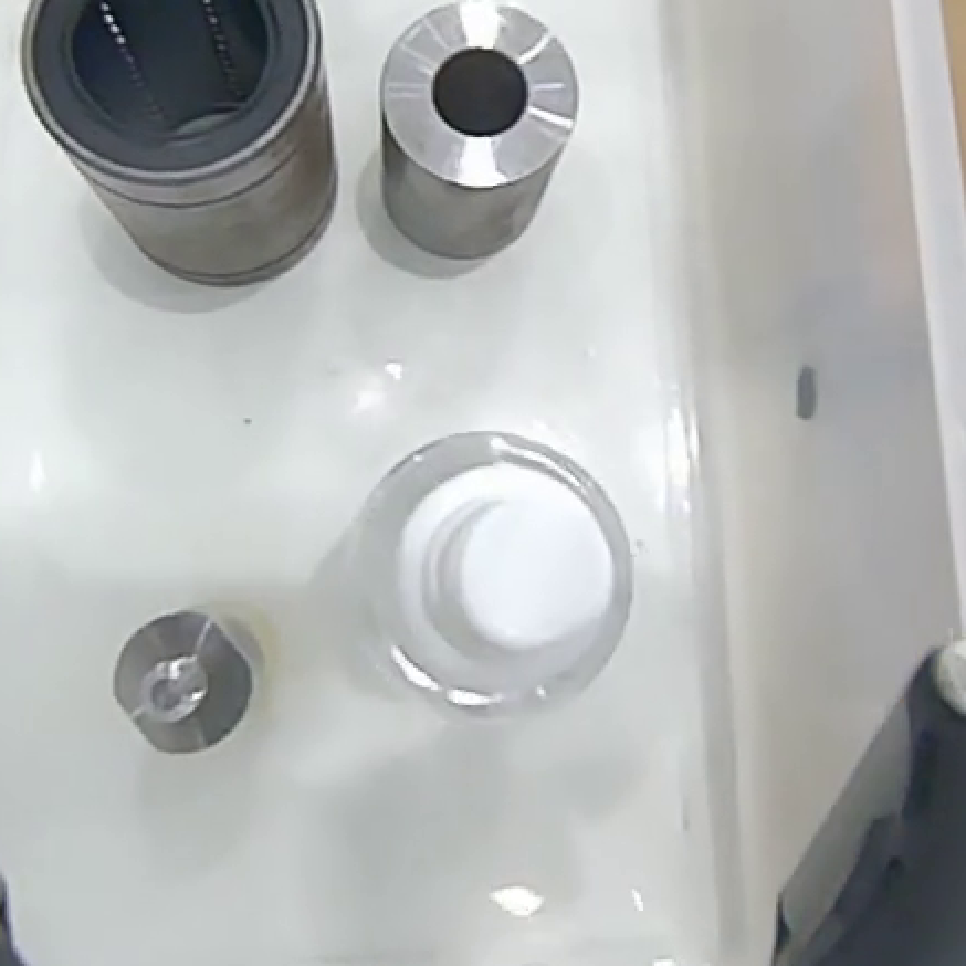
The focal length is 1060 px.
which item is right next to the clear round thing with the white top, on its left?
the small grey metal stud
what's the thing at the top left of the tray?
hollow metal cylinder, dark inside
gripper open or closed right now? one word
open
In the real world, how wide is the small steel stud at [180, 670]?
roughly 0.024 meters
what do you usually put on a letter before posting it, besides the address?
a stamp
